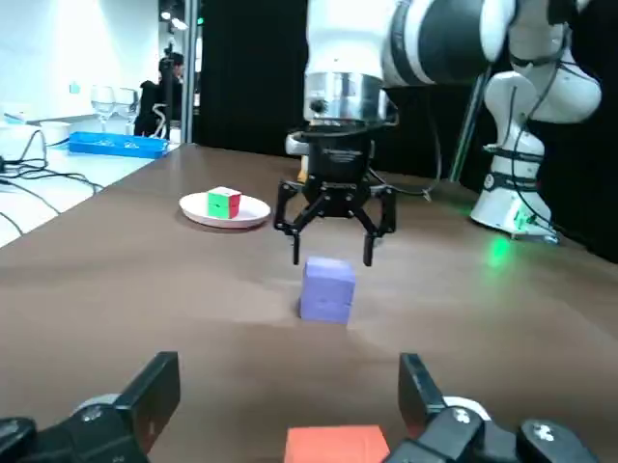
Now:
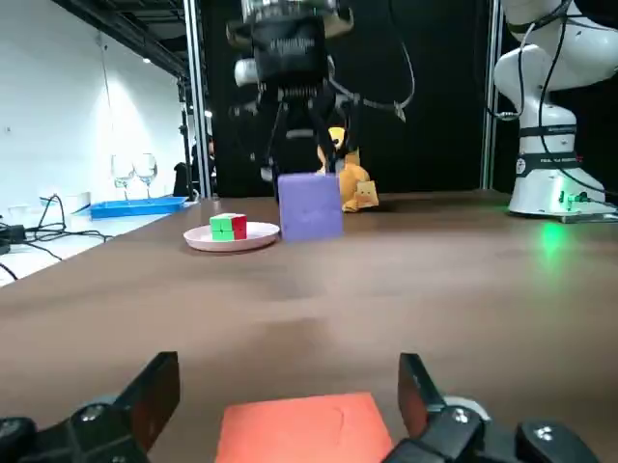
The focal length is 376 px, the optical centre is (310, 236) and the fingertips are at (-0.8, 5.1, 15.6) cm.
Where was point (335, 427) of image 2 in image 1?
[351, 455]
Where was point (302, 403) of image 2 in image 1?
[320, 432]
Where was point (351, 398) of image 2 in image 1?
[364, 433]
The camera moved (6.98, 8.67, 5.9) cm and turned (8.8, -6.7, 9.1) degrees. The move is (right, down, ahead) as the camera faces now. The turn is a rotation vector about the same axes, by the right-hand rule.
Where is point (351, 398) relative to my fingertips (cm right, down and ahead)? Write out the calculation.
In image 1: (364, 433)
Lens distortion: small
Corrected for the turn = (364, 433) rotated by (-8.8, 6.7, -9.1) degrees = (458, 505)
Disparity in x = 458 - 351 = 107 px
Pixels from centre = 458 - 310 = 148 px
Depth = (focal length * move right - pixels from centre * move ahead) / disparity = (376 * 6.98 - 148 * 5.9) / 107 = (2624.48 - 873.2) / 107 = 1751.28 / 107 = 16.4 cm
Right of the camera = (x - centre x) * depth / focal length = (351 - 310) * 16.4 / 376 = 1.8 cm
Down from the camera = (y - centre y) * depth / focal length = (398 - 236) * 16.4 / 376 = 7.1 cm
Offset = (right, down, depth) - fingertips = (1.8, 7.1, 16.4) - (-0.8, 5.1, 15.6) = (2.6, 2.0, 0.8) cm
Between the fingers? no
